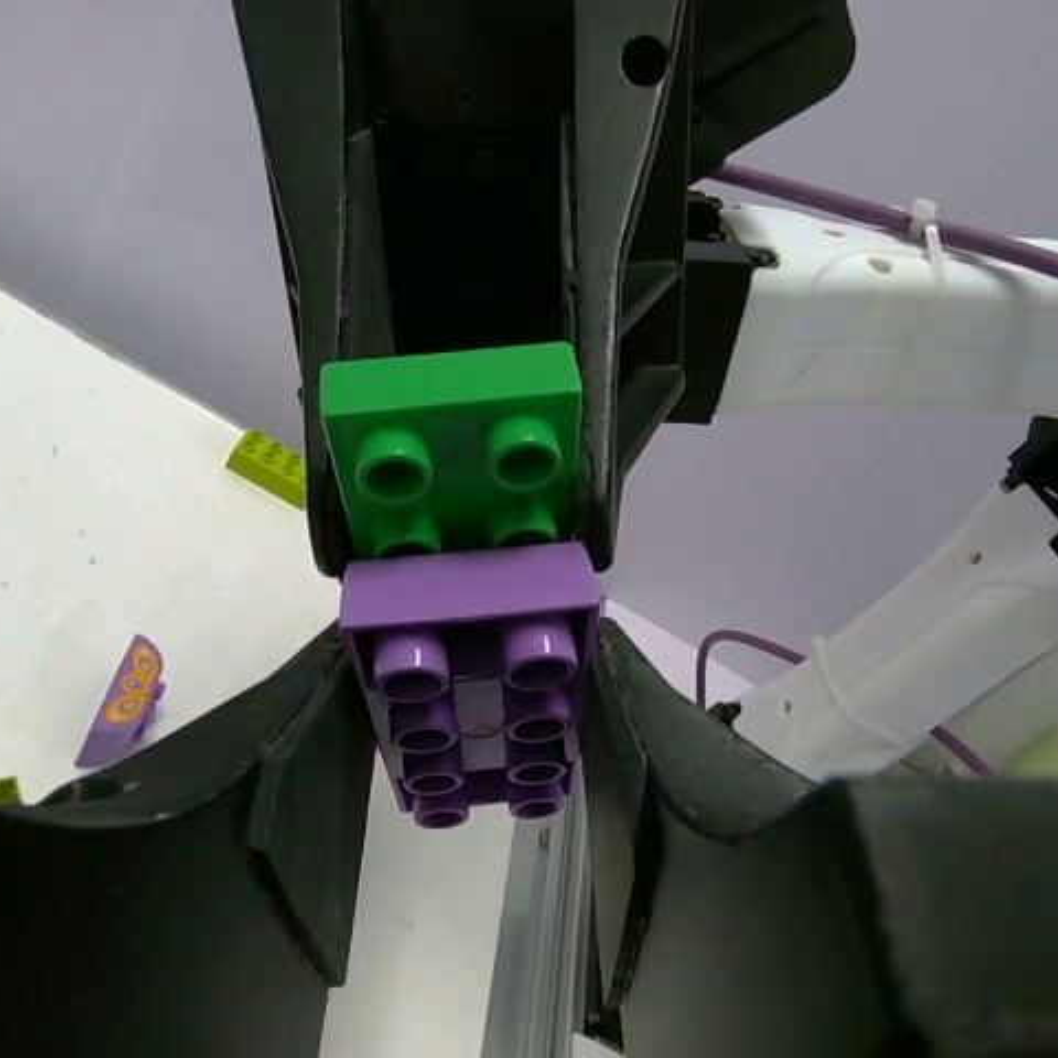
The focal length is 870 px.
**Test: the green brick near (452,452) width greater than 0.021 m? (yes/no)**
yes

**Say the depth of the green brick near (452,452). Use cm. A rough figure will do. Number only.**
11

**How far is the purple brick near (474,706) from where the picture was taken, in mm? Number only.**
125

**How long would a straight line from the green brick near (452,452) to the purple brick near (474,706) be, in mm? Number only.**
38

